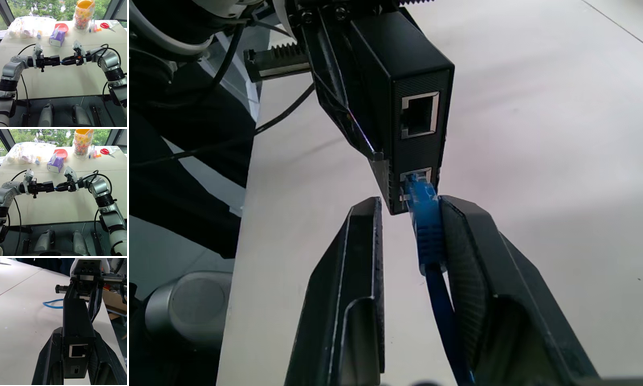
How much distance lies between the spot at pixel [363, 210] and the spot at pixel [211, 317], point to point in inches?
14.1 inches
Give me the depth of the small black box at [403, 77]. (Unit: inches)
3.3 inches
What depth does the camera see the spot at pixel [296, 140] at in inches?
12.2 inches
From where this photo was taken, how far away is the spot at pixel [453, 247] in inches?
3.1 inches
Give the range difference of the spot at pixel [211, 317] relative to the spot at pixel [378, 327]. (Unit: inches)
11.6 inches
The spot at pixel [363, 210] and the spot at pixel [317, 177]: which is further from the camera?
the spot at pixel [317, 177]
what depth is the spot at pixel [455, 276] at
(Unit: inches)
3.0 inches
